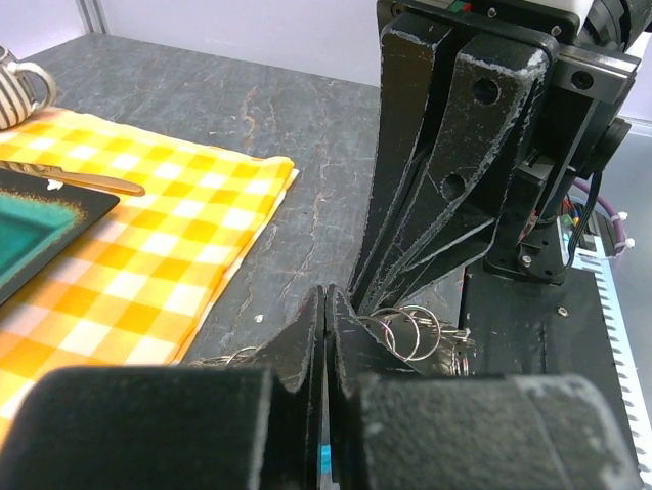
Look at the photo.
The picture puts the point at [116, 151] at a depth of 45.5 centimetres.
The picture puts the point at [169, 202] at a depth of 39.7 centimetres.
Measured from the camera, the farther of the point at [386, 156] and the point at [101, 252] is the point at [101, 252].
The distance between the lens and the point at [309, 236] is 38.2 centimetres.
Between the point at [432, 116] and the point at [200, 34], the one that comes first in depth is the point at [432, 116].
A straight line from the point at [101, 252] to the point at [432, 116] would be 31.4 centimetres long.
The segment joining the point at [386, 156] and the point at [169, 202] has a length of 30.6 centimetres.
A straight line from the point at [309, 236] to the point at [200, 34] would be 53.0 centimetres long.
